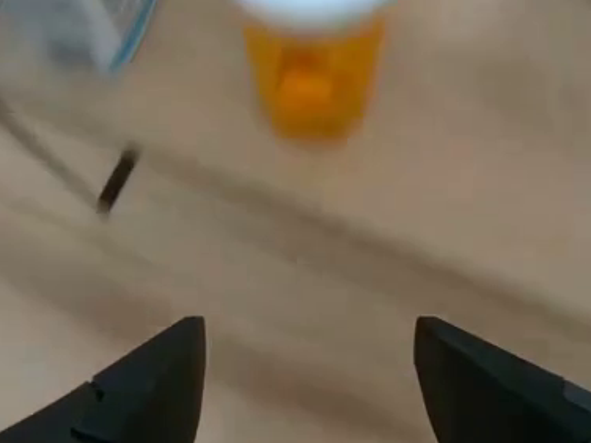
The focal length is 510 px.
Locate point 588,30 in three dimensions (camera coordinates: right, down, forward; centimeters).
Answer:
(10.3, -6.7, 18.8)

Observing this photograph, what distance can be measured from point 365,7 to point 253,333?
0.732 feet

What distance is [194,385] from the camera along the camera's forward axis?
9.0 centimetres

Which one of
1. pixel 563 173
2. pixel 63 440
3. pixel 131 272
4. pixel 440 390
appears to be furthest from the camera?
pixel 131 272

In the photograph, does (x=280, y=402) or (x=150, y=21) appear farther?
(x=280, y=402)

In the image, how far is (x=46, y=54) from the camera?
189 millimetres

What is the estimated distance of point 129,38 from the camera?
0.180 metres

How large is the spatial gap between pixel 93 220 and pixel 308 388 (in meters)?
0.176

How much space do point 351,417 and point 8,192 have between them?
0.880ft

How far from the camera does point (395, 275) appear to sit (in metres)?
0.313

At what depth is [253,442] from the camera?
28.3 centimetres

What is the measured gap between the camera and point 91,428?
5.8cm

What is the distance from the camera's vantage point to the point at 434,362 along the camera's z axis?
3.74 inches

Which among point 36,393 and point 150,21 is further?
point 36,393

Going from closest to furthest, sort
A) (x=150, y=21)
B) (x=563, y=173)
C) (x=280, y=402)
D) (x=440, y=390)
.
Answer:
(x=440, y=390)
(x=563, y=173)
(x=150, y=21)
(x=280, y=402)

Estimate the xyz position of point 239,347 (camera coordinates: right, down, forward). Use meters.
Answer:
(-0.034, 0.076, 0.301)

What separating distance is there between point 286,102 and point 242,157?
2.5 centimetres

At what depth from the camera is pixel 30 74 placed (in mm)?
189

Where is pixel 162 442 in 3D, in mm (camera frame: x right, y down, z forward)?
(-20, 33, 72)

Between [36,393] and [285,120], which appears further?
[36,393]

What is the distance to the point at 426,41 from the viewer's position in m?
0.189

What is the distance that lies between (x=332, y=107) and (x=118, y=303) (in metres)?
0.211

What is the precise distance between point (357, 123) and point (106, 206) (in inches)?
8.40
